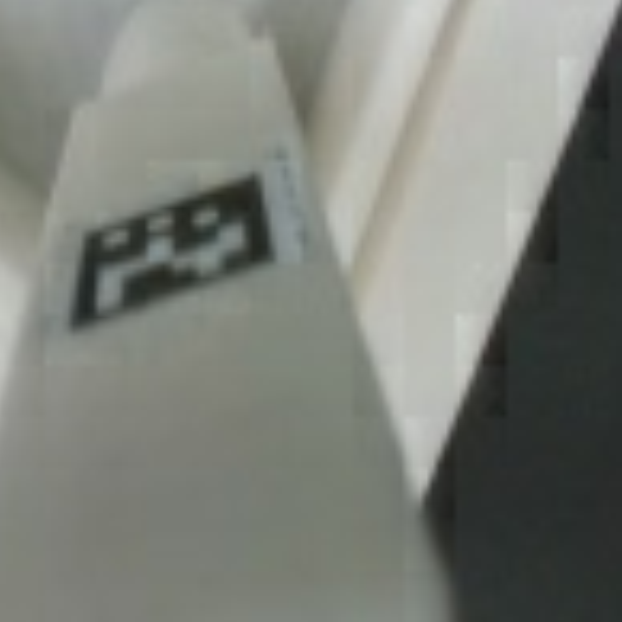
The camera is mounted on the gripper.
From the camera, how far is the spot at pixel column 567, row 3? I need it in centimeters. About 17 cm.
Judging by depth only, is the spot at pixel column 522, row 445 nearer to the viewer than the spot at pixel column 362, row 48? (yes/no) No.
Would you say the spot at pixel column 612, row 285 or the spot at pixel column 60, row 86 is farther from the camera? The spot at pixel column 612, row 285.
What's the camera depth reading for the spot at pixel column 28, row 131? I need it in centimeters. About 19 cm.
is the camera less than 10 cm away from the spot at pixel column 413, row 9
(yes/no) No.
How far apart are the spot at pixel column 60, row 86 and the spot at pixel column 413, row 9 in real space, point to point? I need it in centimeters. About 7 cm.
